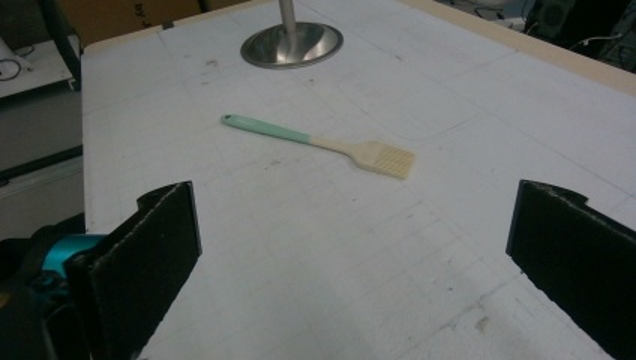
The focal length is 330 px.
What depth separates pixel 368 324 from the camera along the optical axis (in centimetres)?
19.2

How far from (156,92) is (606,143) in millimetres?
476

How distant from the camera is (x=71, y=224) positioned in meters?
0.42

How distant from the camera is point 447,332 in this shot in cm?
18.6

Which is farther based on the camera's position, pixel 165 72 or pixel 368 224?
pixel 165 72

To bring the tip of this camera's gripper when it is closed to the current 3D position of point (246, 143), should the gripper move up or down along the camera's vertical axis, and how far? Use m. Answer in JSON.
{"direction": "up", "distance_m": 0.042}

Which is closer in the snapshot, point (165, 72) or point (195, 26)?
point (165, 72)

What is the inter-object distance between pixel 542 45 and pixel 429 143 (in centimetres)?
26.3

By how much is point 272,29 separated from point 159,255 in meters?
0.48

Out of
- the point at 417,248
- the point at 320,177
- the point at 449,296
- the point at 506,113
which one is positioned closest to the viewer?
the point at 449,296

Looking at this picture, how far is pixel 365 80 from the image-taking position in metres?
0.38

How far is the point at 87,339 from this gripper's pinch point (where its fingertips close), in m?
0.08

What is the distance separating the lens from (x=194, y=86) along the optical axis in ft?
1.34

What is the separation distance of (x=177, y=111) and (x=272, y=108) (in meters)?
0.11

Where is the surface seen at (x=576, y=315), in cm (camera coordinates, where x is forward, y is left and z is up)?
(7.3, -5.8, -3.1)

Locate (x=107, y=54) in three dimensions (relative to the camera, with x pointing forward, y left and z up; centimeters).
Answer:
(50.1, 32.7, 19.3)

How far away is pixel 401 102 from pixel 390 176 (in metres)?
0.11

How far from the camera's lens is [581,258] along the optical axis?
0.232ft

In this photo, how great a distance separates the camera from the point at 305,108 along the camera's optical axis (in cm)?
35.4

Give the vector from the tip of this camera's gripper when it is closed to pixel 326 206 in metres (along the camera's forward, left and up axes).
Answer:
(0.145, 0.002, -0.015)

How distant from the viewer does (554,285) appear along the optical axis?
78 mm

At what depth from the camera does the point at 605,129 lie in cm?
29.1

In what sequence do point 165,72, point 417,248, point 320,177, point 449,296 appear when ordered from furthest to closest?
point 165,72, point 320,177, point 417,248, point 449,296

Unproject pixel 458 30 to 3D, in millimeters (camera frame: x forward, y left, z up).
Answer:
(456, -197, 209)

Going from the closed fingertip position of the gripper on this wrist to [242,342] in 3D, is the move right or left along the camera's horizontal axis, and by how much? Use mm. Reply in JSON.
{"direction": "left", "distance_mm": 54}

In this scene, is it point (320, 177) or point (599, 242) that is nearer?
point (599, 242)

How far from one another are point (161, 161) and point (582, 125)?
1.300 ft
